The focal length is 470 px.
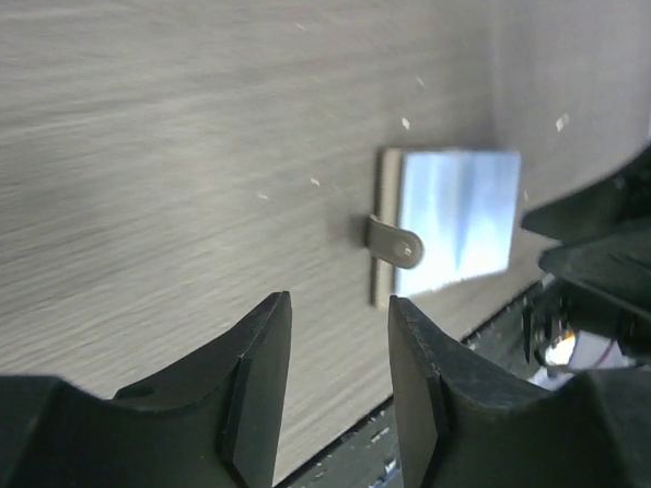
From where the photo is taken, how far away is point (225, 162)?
0.223 metres

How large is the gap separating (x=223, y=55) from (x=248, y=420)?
0.174m

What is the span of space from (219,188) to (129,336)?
77 mm

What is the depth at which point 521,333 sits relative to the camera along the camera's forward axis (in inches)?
18.77

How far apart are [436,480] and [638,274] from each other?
0.787 ft

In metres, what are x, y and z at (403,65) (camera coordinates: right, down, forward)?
(0.048, -0.110, 0.287)

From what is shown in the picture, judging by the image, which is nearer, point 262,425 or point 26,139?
point 262,425

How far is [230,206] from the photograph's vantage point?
0.749 feet

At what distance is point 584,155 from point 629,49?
153 mm

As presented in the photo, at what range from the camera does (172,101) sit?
0.658 ft

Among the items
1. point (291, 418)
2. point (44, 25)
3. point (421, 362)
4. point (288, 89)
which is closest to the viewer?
point (421, 362)

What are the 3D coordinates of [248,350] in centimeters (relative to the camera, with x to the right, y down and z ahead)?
(-1.5, 2.1, 9.4)

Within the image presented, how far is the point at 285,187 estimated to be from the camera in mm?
247

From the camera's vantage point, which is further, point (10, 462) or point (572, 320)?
point (572, 320)

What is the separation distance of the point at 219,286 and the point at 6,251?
0.089 m

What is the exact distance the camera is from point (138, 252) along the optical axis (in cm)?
20.4

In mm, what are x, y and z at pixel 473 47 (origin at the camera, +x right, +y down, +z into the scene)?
(105, -140, 330)

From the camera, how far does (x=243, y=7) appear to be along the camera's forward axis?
213mm

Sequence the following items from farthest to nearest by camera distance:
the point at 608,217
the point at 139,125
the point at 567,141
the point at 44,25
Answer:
the point at 567,141, the point at 608,217, the point at 139,125, the point at 44,25

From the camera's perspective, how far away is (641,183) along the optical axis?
0.993 feet

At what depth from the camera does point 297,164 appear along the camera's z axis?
249 millimetres

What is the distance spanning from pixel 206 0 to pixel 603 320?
480 millimetres
